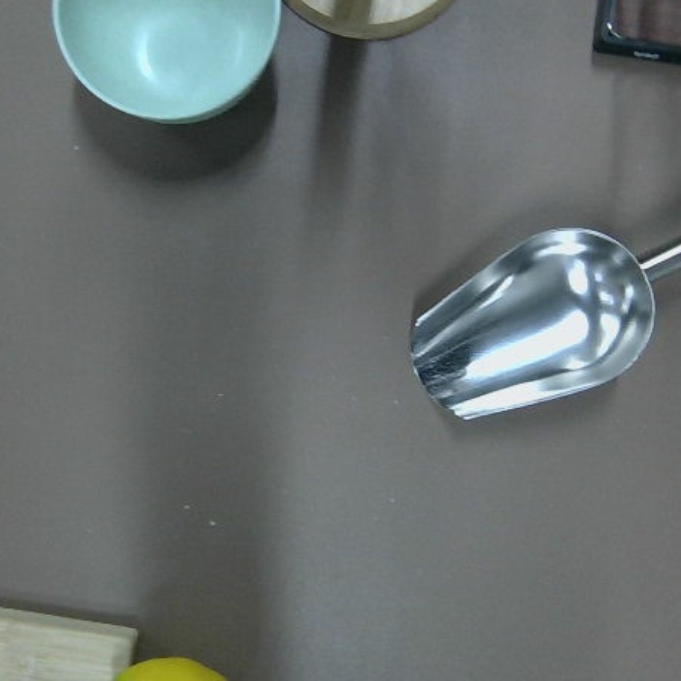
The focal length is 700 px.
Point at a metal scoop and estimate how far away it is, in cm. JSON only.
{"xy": [554, 317], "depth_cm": 43.5}
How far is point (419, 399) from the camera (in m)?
0.46
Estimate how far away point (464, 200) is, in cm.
46.5
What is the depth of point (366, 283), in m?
0.46
